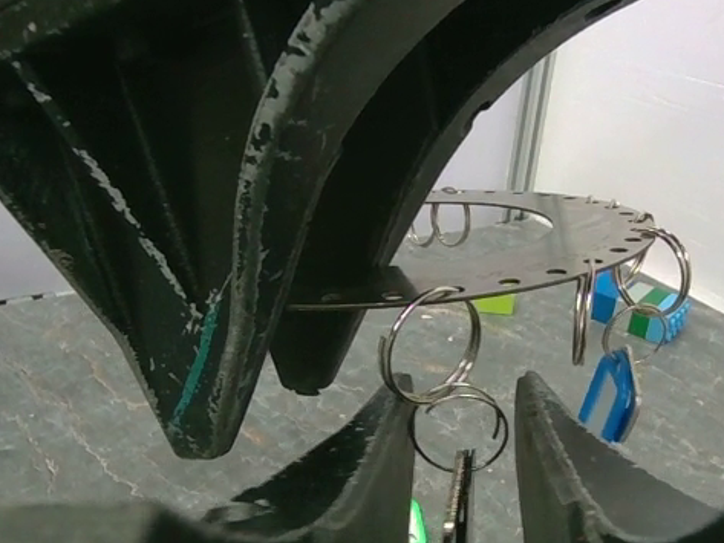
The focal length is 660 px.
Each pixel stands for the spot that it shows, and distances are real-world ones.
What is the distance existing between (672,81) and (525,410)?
77.0cm

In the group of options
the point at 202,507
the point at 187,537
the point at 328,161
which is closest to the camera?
the point at 187,537

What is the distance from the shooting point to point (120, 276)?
131 millimetres

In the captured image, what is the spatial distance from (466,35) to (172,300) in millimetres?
71

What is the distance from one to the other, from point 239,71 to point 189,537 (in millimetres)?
81

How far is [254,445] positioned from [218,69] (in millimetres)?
401

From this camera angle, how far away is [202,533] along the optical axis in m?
0.04

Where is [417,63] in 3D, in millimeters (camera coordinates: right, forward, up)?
(11, 124, 38)

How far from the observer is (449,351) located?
0.60m

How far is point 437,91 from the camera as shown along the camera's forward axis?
12.4 cm

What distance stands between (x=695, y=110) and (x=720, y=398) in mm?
364

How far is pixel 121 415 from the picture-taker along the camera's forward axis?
0.50 m

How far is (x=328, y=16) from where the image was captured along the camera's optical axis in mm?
78

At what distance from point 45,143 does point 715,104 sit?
763 millimetres

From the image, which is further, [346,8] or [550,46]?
[550,46]

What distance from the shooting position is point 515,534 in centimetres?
39.8

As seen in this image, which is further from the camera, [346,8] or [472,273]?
[472,273]

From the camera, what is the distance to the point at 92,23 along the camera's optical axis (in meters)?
0.10

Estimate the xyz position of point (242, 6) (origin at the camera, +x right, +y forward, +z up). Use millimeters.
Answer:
(-16, 96, 36)

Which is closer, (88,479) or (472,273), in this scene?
(472,273)

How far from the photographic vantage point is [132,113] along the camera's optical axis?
11.7 cm

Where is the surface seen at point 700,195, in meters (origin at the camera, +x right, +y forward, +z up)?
(0.405, 0.744, 0.093)

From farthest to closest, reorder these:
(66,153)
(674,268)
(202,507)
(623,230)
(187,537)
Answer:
(674,268), (202,507), (623,230), (66,153), (187,537)
